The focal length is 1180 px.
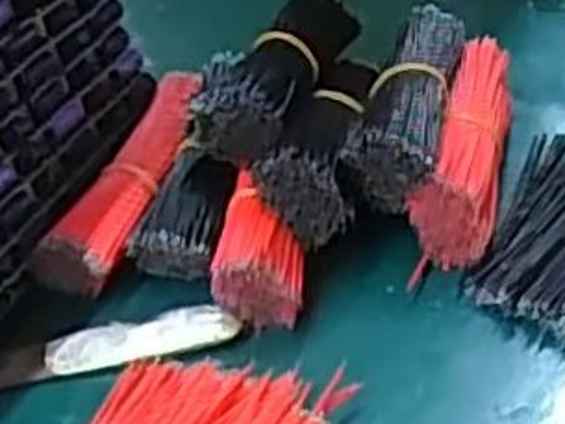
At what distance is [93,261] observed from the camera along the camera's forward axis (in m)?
0.435

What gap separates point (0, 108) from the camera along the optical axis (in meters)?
0.428

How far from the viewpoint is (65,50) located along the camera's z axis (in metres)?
0.450

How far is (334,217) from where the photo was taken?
0.419m

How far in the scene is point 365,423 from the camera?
377 mm

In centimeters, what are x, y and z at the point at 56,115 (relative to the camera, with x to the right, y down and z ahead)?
(-8.3, -3.6, 45.3)

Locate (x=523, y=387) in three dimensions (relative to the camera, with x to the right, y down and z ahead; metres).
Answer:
(0.078, 0.057, 0.377)

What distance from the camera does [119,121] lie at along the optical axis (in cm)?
48.3

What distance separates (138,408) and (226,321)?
43 mm

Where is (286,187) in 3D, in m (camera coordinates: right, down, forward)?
(0.002, -0.008, 0.416)

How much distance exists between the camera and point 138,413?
0.395m

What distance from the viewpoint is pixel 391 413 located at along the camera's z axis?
0.379 metres

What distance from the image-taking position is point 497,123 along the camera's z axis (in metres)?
0.456

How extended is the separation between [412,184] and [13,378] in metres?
0.151
